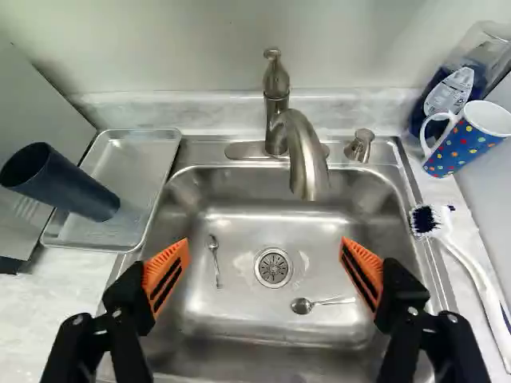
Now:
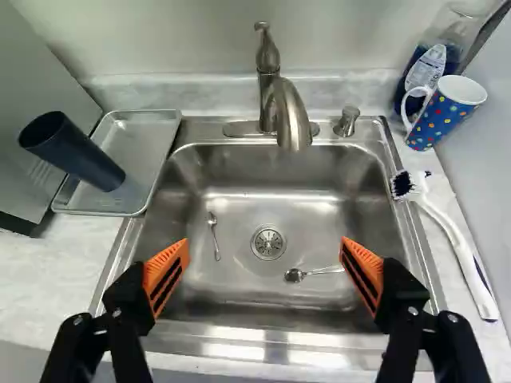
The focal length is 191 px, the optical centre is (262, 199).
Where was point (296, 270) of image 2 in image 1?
[304, 300]
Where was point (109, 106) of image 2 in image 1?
[104, 124]
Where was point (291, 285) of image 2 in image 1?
[299, 317]
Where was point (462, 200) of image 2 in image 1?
[486, 236]
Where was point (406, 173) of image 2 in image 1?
[427, 208]
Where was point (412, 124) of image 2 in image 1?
[431, 150]
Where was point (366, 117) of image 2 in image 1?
[379, 138]
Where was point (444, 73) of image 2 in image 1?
[470, 98]
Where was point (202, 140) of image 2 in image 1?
[203, 163]
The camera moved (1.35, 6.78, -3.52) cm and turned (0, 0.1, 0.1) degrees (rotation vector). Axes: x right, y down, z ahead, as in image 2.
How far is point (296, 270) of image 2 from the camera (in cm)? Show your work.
In image 1: (304, 300)
Lens distortion: small
Without the rotation = (304, 300) rotated by (0, -0.1, -0.1) degrees = (304, 300)
Disparity in y = 300 - 270 = 30 px
Pixels from centre = 300 - 199 = 101 px
Depth = (focal length * move down - pixels from centre * move ahead) / disparity = (191 * 6.78 - 101 * (-3.52)) / 30 = (1294.98 - (-355.52)) / 30 = 1650.5 / 30 = 55.0 cm
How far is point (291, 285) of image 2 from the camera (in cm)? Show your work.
In image 1: (299, 317)
Lens distortion: small
Without the rotation = (299, 317) rotated by (0, -0.1, -0.1) degrees = (299, 317)
Disparity in y = 317 - 285 = 32 px
Pixels from centre = 317 - 199 = 118 px
Depth = (focal length * move down - pixels from centre * move ahead) / disparity = (191 * 6.78 - 118 * (-3.52)) / 32 = (1294.98 - (-415.36)) / 32 = 1710.34 / 32 = 53.4 cm
